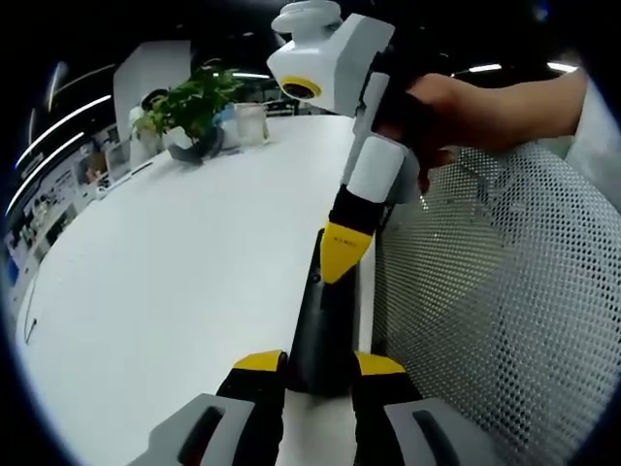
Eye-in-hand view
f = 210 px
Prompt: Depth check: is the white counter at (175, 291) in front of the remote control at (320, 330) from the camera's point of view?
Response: Nope.

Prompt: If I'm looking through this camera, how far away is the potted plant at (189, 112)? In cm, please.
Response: About 41.1cm.

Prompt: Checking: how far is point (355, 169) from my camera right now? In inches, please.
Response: About 3.8in.

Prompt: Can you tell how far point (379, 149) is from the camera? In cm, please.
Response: About 8.8cm.

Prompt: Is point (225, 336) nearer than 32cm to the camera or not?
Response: Yep.

